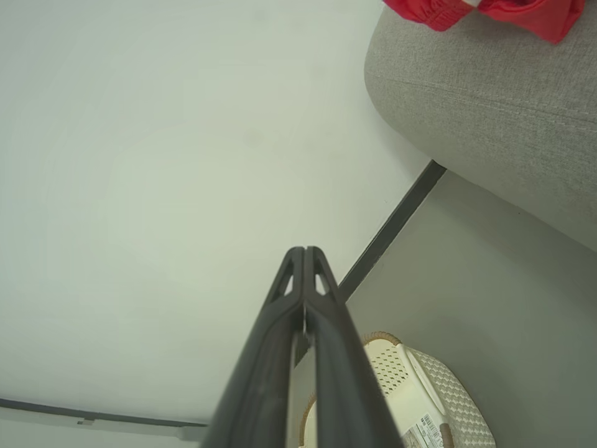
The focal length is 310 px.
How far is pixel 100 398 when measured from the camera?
0.811m

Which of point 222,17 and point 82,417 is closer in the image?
point 222,17

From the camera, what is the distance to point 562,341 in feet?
1.191

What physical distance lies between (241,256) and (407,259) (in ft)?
1.198

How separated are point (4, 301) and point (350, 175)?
0.753 metres

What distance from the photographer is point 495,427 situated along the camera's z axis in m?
0.392

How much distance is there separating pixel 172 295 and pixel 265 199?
31.3 cm

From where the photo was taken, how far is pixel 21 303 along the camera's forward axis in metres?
0.634

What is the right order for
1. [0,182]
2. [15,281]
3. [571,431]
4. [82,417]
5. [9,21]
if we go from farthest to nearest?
[82,417], [15,281], [0,182], [9,21], [571,431]

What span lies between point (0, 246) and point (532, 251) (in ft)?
3.012

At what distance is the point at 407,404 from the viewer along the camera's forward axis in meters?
0.524

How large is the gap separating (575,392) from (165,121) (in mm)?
702

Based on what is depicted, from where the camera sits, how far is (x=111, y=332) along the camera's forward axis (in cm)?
71.1

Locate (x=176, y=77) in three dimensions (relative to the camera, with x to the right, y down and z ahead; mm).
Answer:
(-185, -222, 490)

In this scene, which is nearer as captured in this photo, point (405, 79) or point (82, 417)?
point (405, 79)

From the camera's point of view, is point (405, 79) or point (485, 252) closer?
point (405, 79)

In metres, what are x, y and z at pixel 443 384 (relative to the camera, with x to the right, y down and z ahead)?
(0.203, 0.224, 0.393)

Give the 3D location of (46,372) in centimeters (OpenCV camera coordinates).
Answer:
(-62.2, 36.5, 73.7)

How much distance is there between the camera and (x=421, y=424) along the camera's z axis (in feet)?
1.591

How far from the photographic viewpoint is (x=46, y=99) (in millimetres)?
477

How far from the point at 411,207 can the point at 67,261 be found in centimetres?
71.7

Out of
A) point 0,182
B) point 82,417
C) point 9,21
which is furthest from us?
point 82,417

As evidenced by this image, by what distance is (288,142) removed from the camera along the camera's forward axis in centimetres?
56.4
